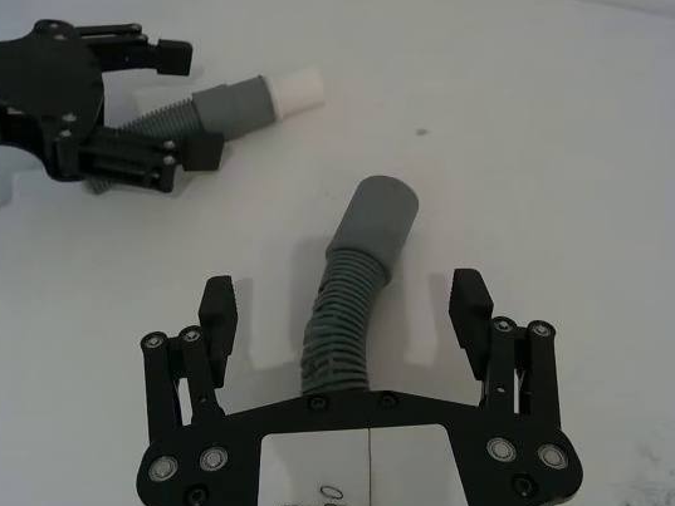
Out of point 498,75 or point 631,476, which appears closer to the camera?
point 631,476

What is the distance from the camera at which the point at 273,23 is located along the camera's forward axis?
0.308 metres

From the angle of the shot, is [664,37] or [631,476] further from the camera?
[664,37]

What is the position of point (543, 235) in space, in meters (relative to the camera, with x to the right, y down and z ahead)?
(0.086, -0.007, 0.208)

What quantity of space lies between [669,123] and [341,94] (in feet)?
0.525

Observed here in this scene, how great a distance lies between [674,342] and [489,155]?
0.348 feet

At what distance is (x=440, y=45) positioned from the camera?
10.99 inches

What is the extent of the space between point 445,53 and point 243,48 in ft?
0.395

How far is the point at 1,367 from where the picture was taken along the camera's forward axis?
0.194 m

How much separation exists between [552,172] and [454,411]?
0.147 m

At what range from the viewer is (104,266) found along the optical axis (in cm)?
21.8

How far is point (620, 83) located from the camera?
252 mm

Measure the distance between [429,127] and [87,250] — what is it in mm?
173

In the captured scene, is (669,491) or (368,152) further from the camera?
(368,152)

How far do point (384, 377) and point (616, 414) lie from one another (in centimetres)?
8.0

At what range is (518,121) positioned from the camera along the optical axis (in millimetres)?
241

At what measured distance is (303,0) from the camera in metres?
0.321

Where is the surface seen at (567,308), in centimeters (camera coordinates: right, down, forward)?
(8.8, 2.1, 19.2)

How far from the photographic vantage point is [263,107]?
0.801ft

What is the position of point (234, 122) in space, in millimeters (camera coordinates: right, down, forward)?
(-51, -64, 240)

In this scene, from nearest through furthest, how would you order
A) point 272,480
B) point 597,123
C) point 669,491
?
point 272,480, point 669,491, point 597,123

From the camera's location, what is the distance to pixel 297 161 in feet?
0.783

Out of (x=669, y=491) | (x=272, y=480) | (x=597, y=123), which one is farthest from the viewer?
(x=597, y=123)
